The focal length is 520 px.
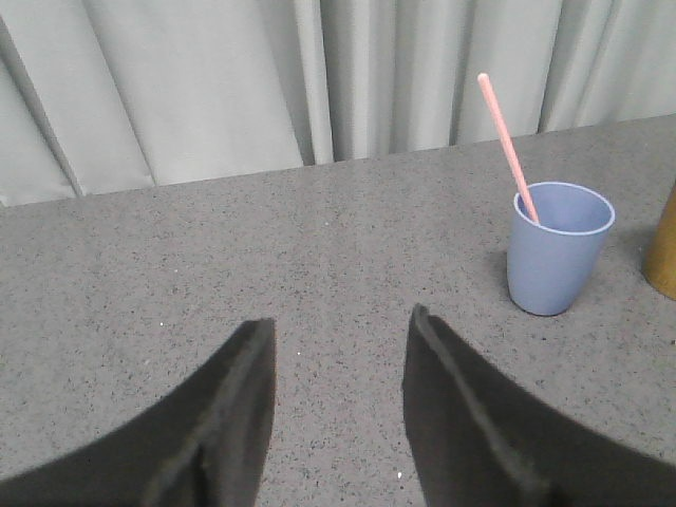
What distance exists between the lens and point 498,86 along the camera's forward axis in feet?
2.40

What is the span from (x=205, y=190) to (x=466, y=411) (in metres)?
0.62

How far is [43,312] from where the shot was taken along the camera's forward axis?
0.50 metres

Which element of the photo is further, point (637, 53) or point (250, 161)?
point (637, 53)

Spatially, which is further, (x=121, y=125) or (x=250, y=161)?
(x=250, y=161)

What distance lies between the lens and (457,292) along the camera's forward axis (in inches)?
19.84

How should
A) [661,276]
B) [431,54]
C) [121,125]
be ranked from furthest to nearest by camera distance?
[431,54]
[121,125]
[661,276]

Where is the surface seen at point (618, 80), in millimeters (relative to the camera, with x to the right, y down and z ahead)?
(408, -218, 763)

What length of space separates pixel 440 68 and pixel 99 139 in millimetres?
434

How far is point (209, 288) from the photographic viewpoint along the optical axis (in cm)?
52.1

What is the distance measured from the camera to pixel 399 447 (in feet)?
1.24

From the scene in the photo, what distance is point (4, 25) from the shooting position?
53.2 cm

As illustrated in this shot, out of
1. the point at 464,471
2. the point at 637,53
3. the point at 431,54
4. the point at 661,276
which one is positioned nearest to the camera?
the point at 464,471

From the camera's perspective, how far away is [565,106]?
75.9cm

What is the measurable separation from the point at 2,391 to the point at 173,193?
30.3cm

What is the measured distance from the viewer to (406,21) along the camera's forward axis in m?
0.67

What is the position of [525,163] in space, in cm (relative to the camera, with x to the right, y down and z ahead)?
(25.0, -9.0, 69.8)

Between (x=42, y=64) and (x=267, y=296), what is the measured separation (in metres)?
0.34

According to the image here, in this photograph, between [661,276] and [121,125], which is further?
[121,125]

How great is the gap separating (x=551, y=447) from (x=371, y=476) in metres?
0.33

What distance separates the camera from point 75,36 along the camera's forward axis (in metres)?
0.55

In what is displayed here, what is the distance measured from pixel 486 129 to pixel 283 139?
30.4cm

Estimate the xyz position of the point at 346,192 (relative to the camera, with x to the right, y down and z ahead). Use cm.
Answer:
(1.0, -4.7, 65.6)
